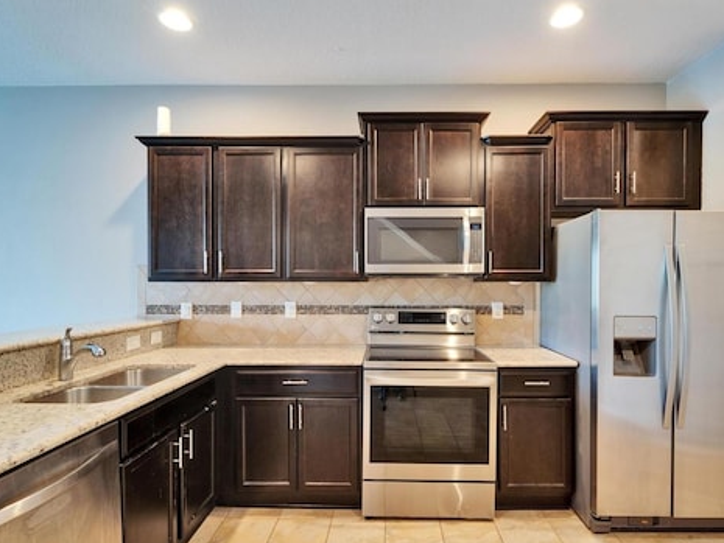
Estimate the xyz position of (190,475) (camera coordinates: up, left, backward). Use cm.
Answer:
(-109, 91, -226)

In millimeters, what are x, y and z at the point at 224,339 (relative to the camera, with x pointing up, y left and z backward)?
(-541, 1059, -3317)

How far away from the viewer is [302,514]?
255cm

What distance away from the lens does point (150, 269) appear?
3.01 m

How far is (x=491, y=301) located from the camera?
10.4 ft

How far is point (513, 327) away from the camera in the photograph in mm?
3138

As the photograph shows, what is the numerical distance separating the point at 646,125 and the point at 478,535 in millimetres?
2847

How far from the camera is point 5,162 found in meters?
3.47

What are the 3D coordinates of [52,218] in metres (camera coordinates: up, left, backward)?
(0.41, 2.42, -3.45)

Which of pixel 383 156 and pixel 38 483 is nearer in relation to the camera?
pixel 38 483

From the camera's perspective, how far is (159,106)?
3381 millimetres

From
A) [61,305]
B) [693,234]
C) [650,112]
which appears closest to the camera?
[693,234]

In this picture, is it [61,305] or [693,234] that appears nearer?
[693,234]

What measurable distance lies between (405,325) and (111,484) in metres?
1.97

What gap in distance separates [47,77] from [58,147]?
50 cm

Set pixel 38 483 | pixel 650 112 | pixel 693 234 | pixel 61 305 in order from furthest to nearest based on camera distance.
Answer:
pixel 61 305
pixel 650 112
pixel 693 234
pixel 38 483

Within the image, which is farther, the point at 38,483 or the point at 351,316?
the point at 351,316

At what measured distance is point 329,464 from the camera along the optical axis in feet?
8.43

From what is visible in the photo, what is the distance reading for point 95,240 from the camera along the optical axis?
11.3 ft

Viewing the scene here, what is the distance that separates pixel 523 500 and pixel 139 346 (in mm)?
2687

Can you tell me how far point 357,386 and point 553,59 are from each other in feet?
8.50

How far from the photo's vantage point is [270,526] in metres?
2.43

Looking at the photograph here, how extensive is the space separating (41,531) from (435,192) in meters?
2.52
